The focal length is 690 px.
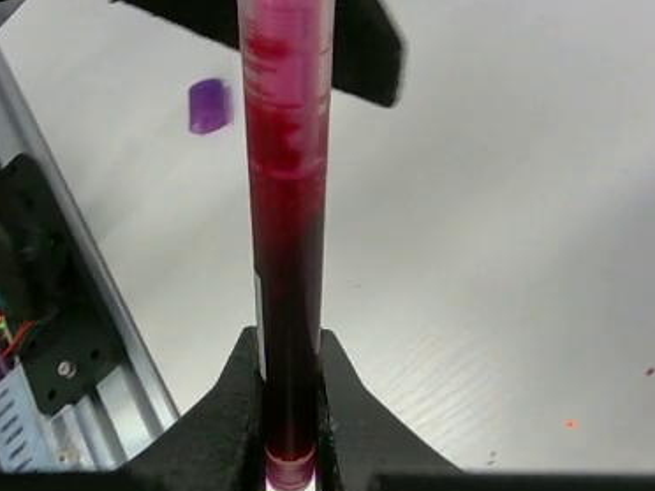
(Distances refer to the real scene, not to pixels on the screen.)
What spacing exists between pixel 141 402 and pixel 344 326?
137 millimetres

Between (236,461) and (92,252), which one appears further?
(92,252)

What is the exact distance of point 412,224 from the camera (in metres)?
0.365

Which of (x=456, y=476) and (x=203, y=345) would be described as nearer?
(x=456, y=476)

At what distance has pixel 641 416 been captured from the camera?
11.48 inches

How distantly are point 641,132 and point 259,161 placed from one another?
11.56 inches

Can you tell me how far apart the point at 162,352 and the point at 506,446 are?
207 mm

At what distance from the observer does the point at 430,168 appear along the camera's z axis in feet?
1.215

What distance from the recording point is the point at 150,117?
477 millimetres

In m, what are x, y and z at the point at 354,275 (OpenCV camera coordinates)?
(0.014, 0.016, 0.371)

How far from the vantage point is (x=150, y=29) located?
1.659ft

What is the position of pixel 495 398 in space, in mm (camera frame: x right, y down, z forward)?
(77, 71, 319)

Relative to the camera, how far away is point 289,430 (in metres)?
0.112

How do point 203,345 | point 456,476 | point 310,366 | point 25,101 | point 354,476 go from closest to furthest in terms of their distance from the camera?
point 456,476 → point 354,476 → point 310,366 → point 203,345 → point 25,101

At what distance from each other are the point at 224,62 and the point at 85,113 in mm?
124

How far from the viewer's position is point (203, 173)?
0.440 m

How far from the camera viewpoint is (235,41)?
14.1 cm

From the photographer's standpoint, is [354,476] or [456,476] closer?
[456,476]

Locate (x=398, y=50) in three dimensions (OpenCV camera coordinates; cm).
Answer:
(1.2, -3.3, 11.8)

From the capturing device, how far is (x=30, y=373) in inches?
17.21

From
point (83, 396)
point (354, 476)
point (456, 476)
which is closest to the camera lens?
point (456, 476)

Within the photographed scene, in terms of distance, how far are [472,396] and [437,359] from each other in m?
0.025
